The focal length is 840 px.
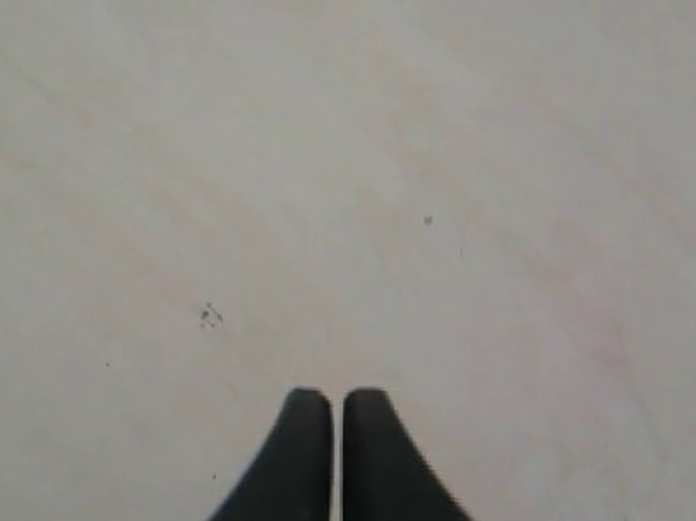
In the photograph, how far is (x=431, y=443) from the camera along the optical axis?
405mm

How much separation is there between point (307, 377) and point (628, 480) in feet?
0.549

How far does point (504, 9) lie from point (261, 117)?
17.3cm

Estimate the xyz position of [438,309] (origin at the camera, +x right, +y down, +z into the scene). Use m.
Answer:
(0.046, 0.025, 0.429)

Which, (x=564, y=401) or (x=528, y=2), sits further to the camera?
(x=528, y=2)

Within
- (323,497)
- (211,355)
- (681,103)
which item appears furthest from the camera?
(681,103)

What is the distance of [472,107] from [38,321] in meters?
0.256

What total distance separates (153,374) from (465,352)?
0.152 metres

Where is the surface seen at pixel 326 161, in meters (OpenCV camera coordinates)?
(-0.011, -0.052, 0.440)

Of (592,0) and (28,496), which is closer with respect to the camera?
(28,496)

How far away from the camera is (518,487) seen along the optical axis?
408 mm

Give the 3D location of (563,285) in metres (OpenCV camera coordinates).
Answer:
(0.115, 0.013, 0.451)

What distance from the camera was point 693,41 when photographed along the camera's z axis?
53.5 centimetres

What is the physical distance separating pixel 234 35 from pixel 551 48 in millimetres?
191

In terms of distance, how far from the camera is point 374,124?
45.5 centimetres

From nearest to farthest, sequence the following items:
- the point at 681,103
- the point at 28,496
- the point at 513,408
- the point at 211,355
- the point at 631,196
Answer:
the point at 28,496 < the point at 211,355 < the point at 513,408 < the point at 631,196 < the point at 681,103

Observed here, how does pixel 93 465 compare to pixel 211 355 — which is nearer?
pixel 93 465

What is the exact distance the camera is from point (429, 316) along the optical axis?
42.6cm

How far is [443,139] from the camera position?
46.3 centimetres

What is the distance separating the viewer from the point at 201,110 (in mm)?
432

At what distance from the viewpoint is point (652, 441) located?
1.423 feet

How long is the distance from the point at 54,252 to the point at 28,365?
53 millimetres

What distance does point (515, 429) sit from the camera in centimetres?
41.7
